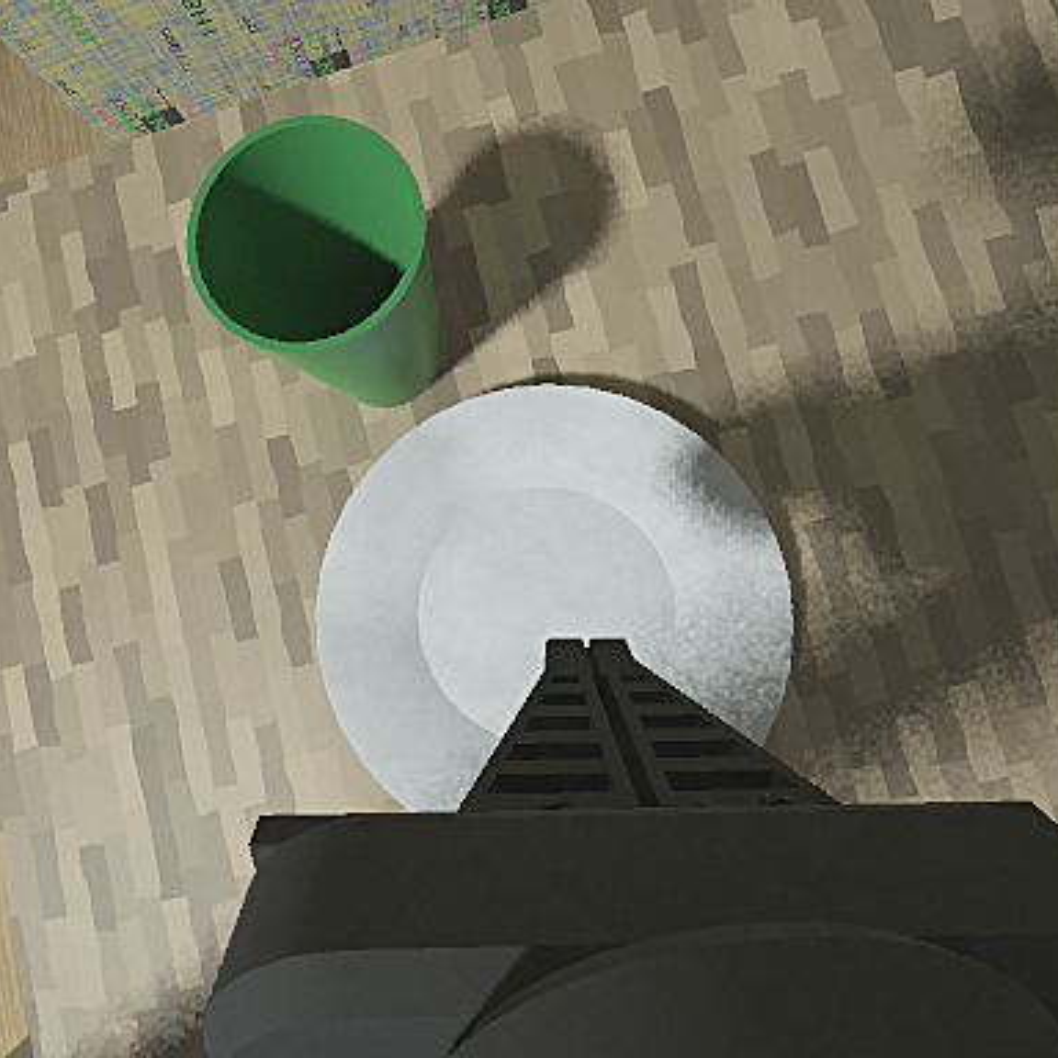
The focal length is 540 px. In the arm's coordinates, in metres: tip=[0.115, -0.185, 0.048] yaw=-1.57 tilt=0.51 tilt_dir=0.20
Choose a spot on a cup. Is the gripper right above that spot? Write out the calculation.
Cup: at (320, 257)
Spot straight below the gripper: (562, 622)
Gap right in the picture ≈ -0.094 m
Gap up in the picture ≈ 0.147 m
Picture right, in the arm's axes = (cos(yaw), sin(yaw)) = (cos(-1.57), sin(-1.57)) = (0.001, -1.000)
Picture up, in the arm's axes = (-sin(yaw), cos(yaw)) = (1.000, 0.001)
Move = gap right × picture right + gap up × picture up = -0.094 × (0.001, -1.000) + 0.147 × (1.000, 0.001) = (0.147, 0.094) m
Target = tip + move = (0.115, -0.185) + (0.147, 0.094) = (0.262, -0.091) m
Length of the move = √(0.147² + 0.094²) = 0.174 m
Lined up (within 0.02 m)? 0.174 ≥ 0.02, so no
